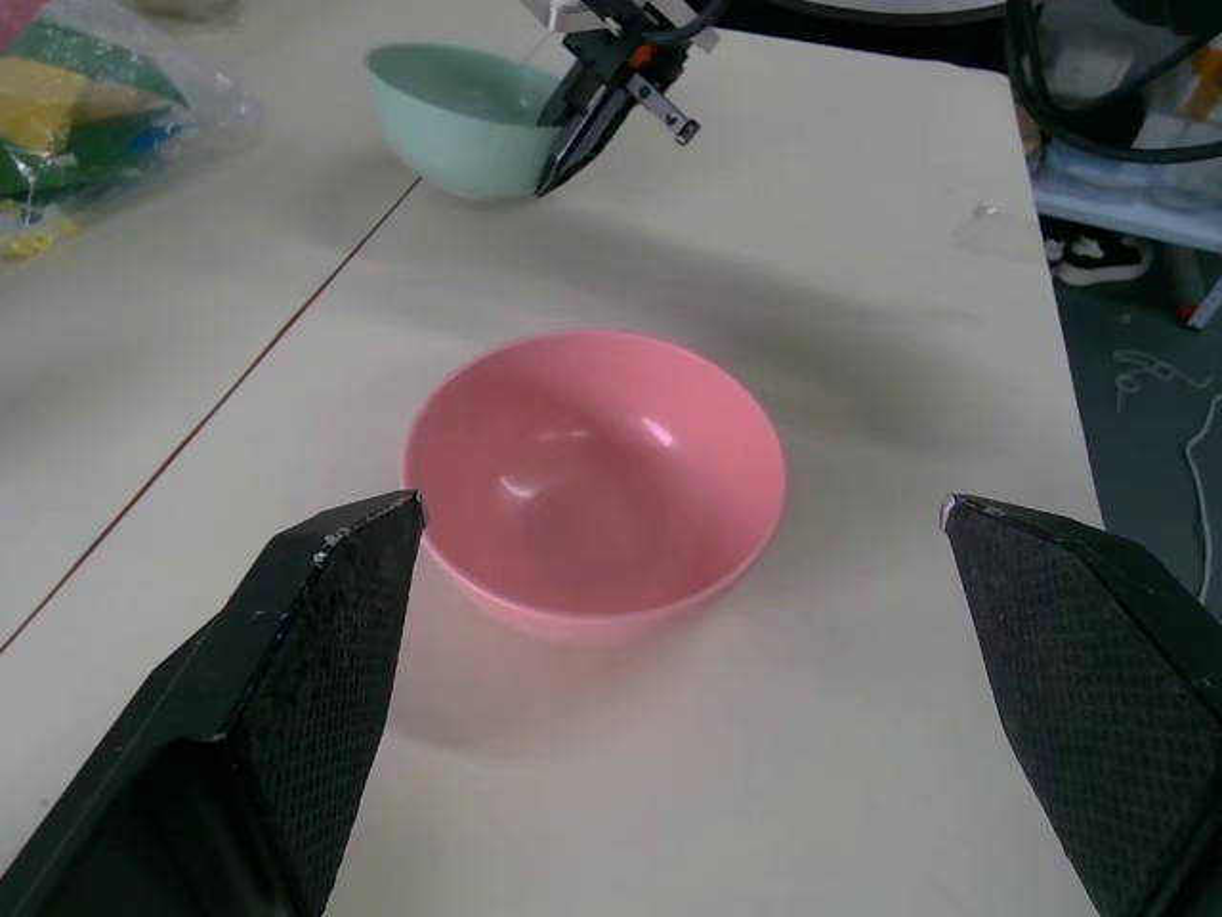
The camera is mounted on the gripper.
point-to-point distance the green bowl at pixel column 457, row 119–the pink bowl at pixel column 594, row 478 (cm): 19.6
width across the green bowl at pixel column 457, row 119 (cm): 9.4
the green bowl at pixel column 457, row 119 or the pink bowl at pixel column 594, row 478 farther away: green bowl
